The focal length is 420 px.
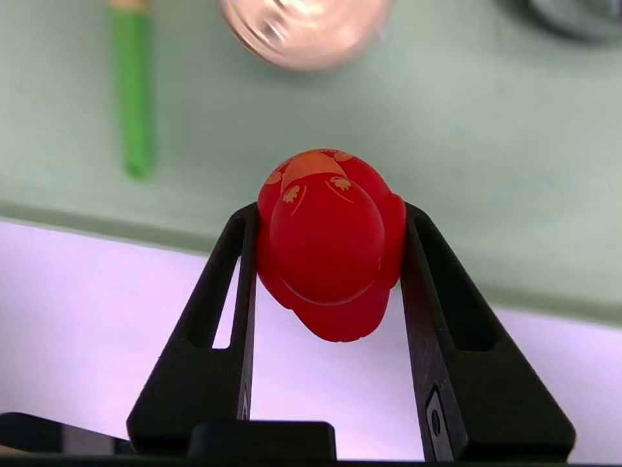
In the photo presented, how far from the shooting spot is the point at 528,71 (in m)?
0.177

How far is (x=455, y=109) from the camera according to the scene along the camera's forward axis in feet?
0.605

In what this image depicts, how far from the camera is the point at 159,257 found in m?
0.226

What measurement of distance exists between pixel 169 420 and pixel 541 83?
187 mm

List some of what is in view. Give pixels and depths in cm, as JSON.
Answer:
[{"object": "tin", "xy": [305, 29], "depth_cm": 15.3}]

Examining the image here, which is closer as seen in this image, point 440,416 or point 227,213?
point 440,416

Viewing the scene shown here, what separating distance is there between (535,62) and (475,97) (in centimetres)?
2.5

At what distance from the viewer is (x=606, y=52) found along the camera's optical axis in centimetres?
17.1

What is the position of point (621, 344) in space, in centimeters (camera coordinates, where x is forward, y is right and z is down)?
(20.2, 14.4, 5.2)

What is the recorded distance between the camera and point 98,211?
0.728ft

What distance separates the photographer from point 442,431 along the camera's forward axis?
0.072 m

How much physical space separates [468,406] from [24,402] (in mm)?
311

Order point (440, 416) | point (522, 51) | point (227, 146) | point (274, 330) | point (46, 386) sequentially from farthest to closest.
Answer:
point (46, 386)
point (274, 330)
point (227, 146)
point (522, 51)
point (440, 416)

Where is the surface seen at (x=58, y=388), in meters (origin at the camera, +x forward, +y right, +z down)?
(0.263, -0.165, 0.101)

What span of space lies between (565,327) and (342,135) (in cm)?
13.9

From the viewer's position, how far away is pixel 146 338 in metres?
0.242

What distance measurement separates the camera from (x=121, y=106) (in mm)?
205

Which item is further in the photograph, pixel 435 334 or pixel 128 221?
pixel 128 221
